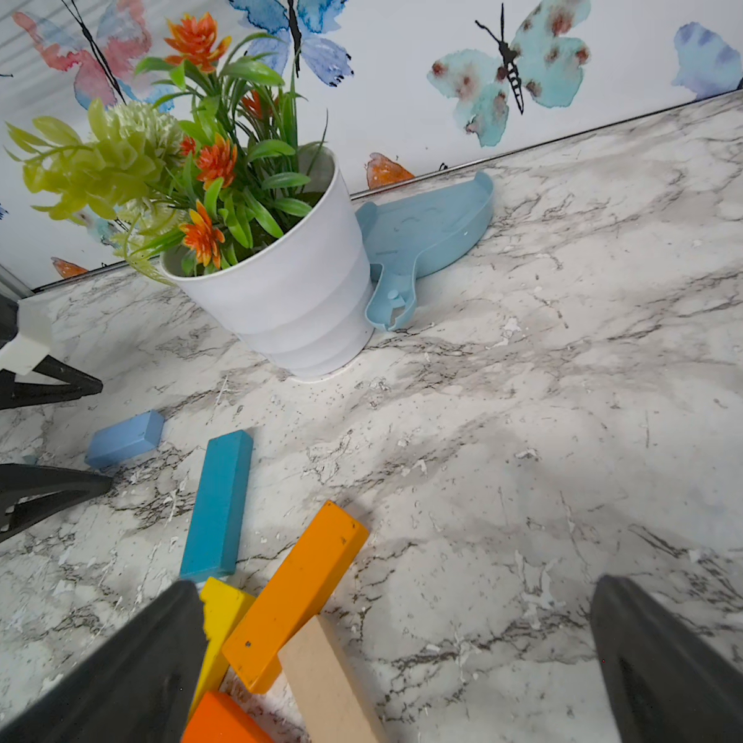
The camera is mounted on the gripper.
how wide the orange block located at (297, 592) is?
about 3.1 centimeters
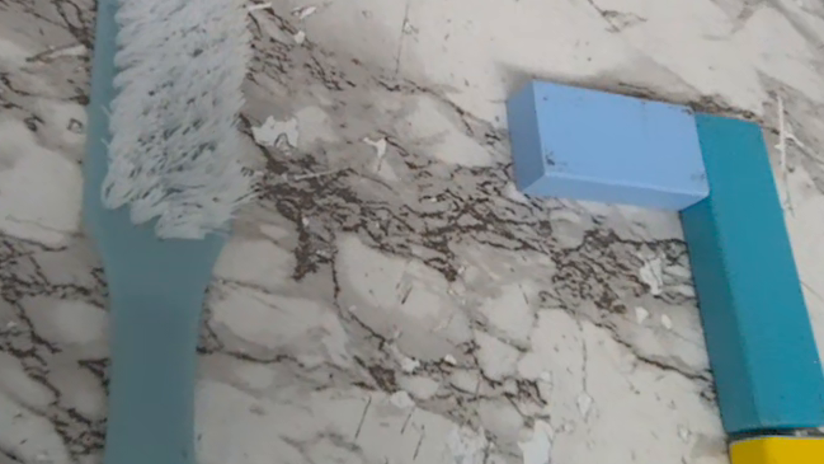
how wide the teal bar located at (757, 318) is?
about 3.2 centimeters
